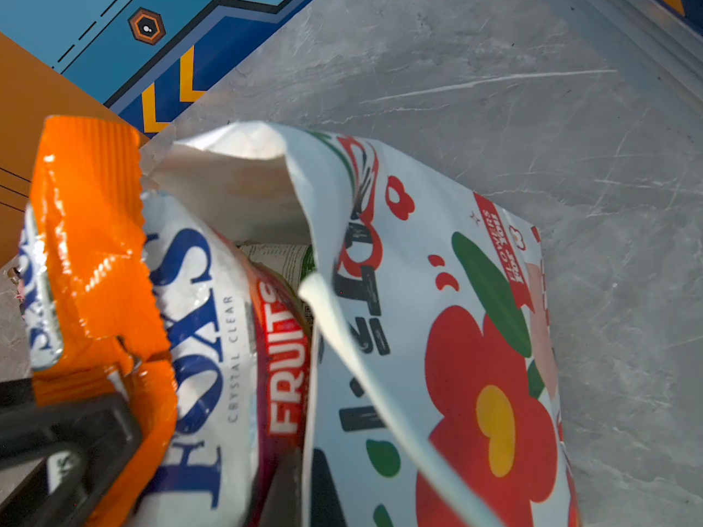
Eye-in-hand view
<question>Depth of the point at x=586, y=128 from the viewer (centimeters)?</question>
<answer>33.8 cm.</answer>
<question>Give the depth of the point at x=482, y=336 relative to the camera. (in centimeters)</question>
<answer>17.2 cm, roughly.</answer>
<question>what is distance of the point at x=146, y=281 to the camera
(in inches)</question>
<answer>3.5 in from the camera.</answer>
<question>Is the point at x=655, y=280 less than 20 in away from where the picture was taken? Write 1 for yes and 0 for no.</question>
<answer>1</answer>
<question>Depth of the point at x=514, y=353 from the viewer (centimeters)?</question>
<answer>18.7 cm or so.</answer>
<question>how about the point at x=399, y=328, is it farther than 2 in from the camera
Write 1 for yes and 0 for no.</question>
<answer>1</answer>
